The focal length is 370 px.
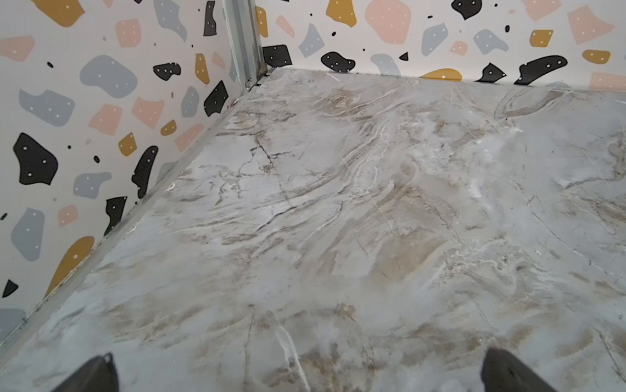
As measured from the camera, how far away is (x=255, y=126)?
0.400 m

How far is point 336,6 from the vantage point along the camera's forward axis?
1.539 feet

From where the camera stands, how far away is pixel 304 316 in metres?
0.234

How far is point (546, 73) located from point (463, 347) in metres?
0.370

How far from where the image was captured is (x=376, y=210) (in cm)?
29.5

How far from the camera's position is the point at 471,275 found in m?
0.247

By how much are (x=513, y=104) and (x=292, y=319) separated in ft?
1.046

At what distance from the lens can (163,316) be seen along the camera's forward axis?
0.241 metres

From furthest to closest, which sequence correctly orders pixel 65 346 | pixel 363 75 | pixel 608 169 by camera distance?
pixel 363 75
pixel 608 169
pixel 65 346

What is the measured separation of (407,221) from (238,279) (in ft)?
0.428

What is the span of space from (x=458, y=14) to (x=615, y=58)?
17.3 cm

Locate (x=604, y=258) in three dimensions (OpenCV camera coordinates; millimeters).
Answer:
(188, 37, 249)

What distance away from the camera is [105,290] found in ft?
0.850

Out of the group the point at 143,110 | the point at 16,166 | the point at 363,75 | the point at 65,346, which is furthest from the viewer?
the point at 363,75

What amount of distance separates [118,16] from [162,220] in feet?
0.627

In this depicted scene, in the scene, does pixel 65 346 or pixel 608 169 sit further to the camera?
pixel 608 169

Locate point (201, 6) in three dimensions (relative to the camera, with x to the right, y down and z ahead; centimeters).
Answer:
(-13.9, -22.0, 44.1)

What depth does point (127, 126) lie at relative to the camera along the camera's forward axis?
1.209 feet

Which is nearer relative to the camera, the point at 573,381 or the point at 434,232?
the point at 573,381

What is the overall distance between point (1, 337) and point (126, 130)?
7.53 inches

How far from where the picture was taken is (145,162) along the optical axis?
0.399 metres

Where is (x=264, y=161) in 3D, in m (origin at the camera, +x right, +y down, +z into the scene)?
(-0.047, -0.031, 0.352)

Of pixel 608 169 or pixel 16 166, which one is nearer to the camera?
pixel 16 166
